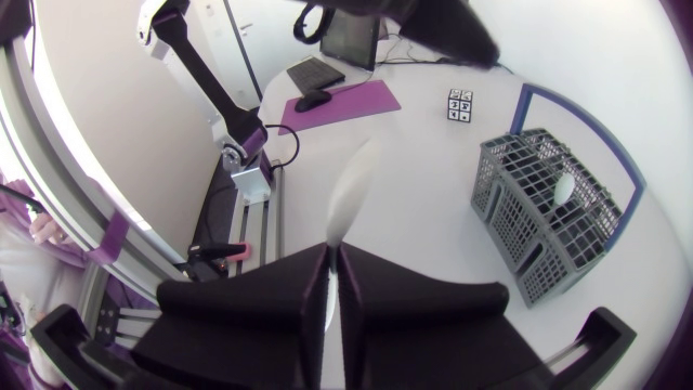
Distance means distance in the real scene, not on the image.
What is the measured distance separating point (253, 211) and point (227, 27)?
8.510 feet

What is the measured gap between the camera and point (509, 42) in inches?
26.39

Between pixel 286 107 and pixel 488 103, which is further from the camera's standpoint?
pixel 286 107

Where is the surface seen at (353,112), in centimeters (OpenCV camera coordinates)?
(4.8, -19.8, 67.4)

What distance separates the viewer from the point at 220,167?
1.995 meters

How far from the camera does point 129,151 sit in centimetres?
99.9

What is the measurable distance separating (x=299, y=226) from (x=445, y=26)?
0.373 m

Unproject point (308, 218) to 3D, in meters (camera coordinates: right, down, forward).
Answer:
(-0.050, 0.063, 0.427)

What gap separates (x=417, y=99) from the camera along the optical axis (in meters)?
0.669

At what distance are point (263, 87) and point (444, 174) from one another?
2.686 metres

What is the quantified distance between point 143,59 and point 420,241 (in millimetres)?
1802

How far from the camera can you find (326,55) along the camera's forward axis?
125.2 cm

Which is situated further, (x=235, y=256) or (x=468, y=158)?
(x=468, y=158)

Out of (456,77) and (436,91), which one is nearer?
(436,91)

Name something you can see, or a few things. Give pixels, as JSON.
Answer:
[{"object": "white utensil", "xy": [563, 186]}, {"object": "spoon", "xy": [352, 195]}]

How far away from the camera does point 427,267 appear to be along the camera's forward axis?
31.3cm

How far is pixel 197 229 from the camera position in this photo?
5.078ft

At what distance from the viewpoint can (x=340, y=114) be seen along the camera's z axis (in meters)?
0.677
